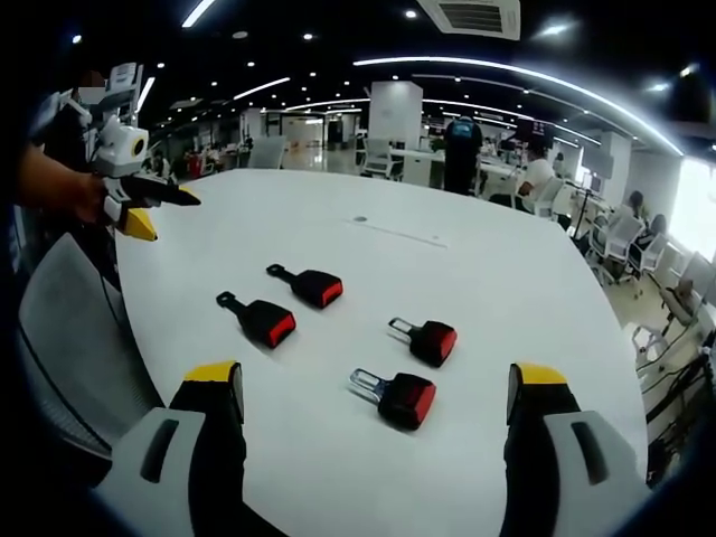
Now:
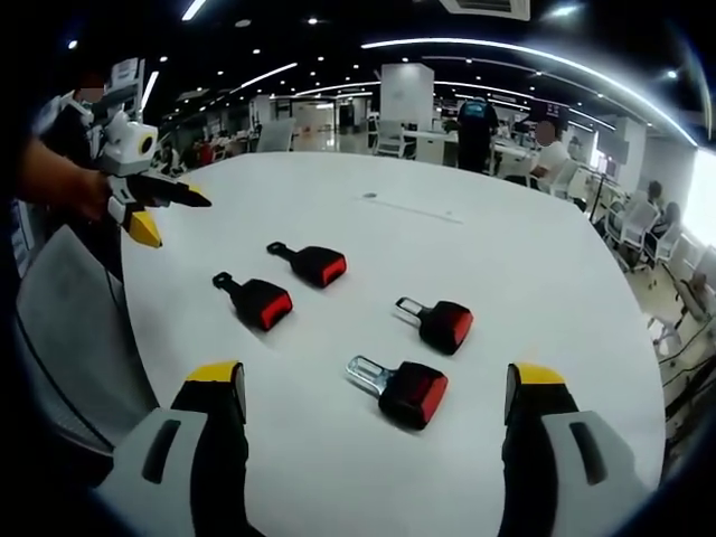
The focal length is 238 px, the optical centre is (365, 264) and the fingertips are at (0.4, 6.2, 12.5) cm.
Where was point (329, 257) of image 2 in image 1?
[327, 281]
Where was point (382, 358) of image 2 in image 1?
[379, 370]
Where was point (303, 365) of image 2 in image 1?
[308, 378]
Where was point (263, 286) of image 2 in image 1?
[268, 307]
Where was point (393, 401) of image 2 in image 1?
[391, 406]
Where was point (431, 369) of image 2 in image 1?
[422, 379]
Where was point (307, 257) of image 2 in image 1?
[306, 280]
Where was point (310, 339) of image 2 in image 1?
[313, 355]
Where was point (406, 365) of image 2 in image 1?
[400, 375]
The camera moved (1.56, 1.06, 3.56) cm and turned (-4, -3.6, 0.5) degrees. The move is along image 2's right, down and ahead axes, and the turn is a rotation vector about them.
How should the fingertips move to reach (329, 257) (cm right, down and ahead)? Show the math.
Same point in image 1: (327, 281)
Lens distortion: small
Without the rotation = (327, 281) rotated by (4, 3.6, -0.5) degrees = (342, 265)
Shift in x = 342 − 329 = 13 px
Pixels from centre = 342 − 365 = -23 px
Depth = (focal length × move right − pixels from centre × move ahead) / shift = (238 × 1.56 − (-23) × 3.56) / 13 = (371.28 − (-81.88)) / 13 = 453.16 / 13 = 34.9 cm
Right of the camera = (x − centre x) × depth / focal length = (329 − 365) × 34.9 / 238 = -5.3 cm
Down from the camera = (y − centre y) × depth / focal length = (257 − 264) × 34.9 / 238 = -1.0 cm
From the fingertips = (right, down, depth) − fingertips = (-5.3, -1.0, 34.9) − (0.4, 6.2, 12.5) = (-5.7, -7.2, 22.4) cm
Between the fingers? no
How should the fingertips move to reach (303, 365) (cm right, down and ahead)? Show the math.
Same point in image 1: (308, 378)
Lens distortion: small
Without the rotation = (308, 378) rotated by (4, 3.6, -0.5) degrees = (326, 357)
Shift in x = 326 − 303 = 23 px
Pixels from centre = 326 − 365 = -39 px
Depth = (focal length × move right − pixels from centre × move ahead) / shift = (238 × 1.56 − (-39) × 3.56) / 23 = (371.28 − (-138.84)) / 23 = 510.12 / 23 = 22.2 cm
Right of the camera ≈ -6.3 cm
Down from the camera ≈ 10.4 cm
From the fingertips = (right, down, depth) − fingertips = (-6.3, 10.4, 22.2) − (0.4, 6.2, 12.5) = (-6.7, 4.2, 9.7) cm
Between the fingers? no
